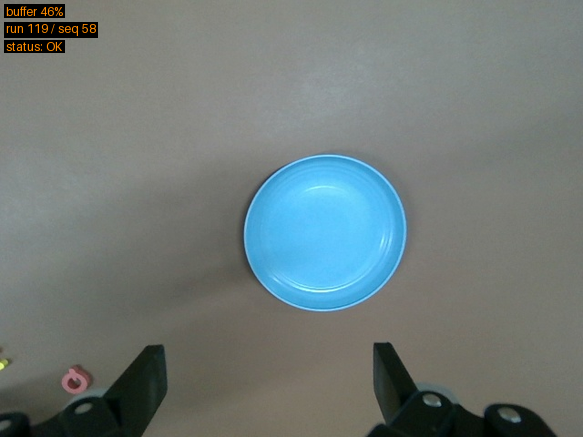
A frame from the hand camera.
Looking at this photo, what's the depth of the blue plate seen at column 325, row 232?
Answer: around 0.447 m
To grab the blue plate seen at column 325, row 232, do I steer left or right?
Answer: right
